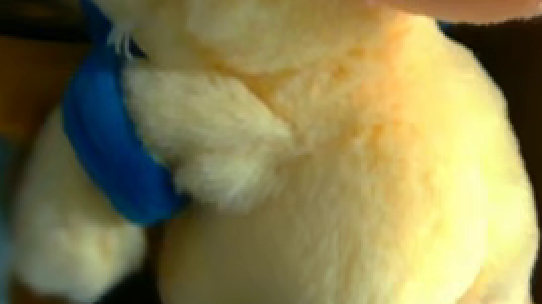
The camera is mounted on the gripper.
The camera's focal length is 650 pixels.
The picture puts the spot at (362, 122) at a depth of 86 mm.
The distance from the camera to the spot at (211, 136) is 87 mm.
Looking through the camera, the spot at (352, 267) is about 80 mm away.
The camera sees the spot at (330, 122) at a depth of 87 mm.
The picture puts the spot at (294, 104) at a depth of 87 mm.
